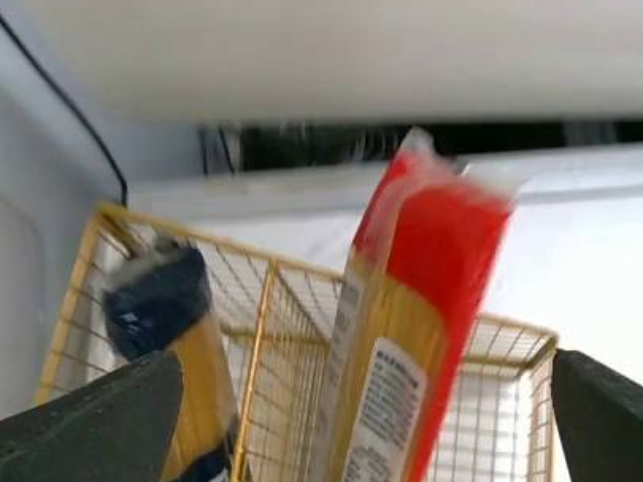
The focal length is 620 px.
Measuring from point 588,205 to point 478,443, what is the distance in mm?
219

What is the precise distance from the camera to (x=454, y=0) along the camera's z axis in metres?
0.43

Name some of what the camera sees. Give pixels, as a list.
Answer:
- gold wire basket (516, 338)

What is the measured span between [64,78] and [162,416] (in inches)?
24.48

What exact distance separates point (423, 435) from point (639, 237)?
33.0cm

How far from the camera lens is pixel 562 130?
1.849 feet

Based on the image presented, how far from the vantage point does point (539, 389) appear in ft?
1.25

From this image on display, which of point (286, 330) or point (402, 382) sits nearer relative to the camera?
point (402, 382)

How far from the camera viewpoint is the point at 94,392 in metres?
0.12

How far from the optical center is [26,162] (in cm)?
60.6

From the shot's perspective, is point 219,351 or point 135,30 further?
point 135,30

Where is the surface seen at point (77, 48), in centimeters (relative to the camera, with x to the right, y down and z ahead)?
(-18.4, -14.5, 50.5)

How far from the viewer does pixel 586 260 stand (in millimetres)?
485

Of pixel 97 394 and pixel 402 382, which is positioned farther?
pixel 402 382

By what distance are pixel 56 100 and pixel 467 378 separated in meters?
0.51

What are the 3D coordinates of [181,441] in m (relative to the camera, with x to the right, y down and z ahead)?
(-0.060, 0.086, 0.266)

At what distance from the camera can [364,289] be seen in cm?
27.9

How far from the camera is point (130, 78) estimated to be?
53.6 centimetres
